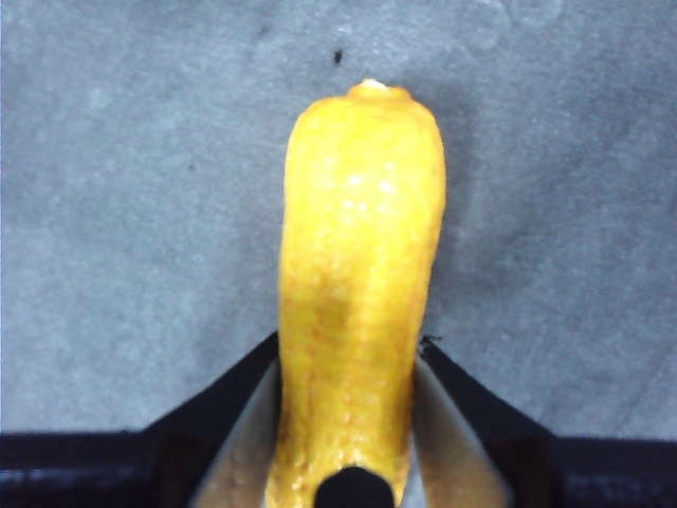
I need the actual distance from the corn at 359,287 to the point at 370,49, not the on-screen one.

approximately 8.1 cm

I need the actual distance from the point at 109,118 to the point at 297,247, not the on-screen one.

approximately 8.5 cm

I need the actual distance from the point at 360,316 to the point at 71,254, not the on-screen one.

approximately 10.0 cm

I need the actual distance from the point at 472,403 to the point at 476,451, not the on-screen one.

approximately 1.2 cm

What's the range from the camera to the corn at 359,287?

approximately 10.5 cm

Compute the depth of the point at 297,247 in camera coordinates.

approximately 11.0 cm

